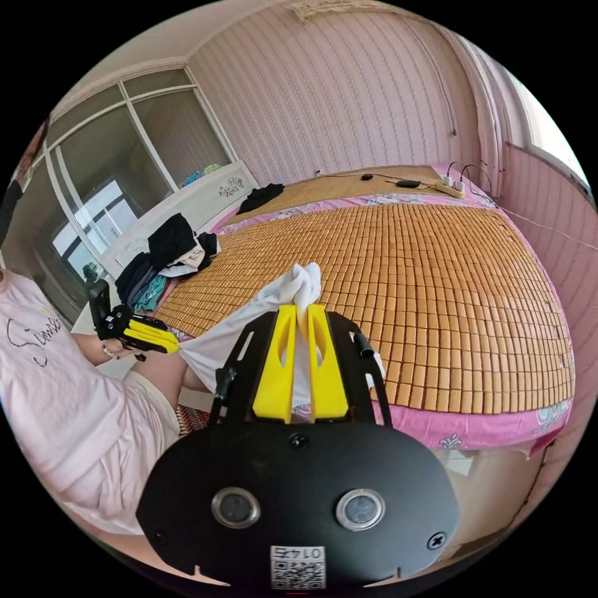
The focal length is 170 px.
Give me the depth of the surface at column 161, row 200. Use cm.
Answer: The camera is 126.4 centimetres from the surface at column 161, row 200.
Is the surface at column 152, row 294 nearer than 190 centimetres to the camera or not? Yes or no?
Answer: yes
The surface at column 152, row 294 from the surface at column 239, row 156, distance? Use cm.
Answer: My estimate is 198.4 centimetres.
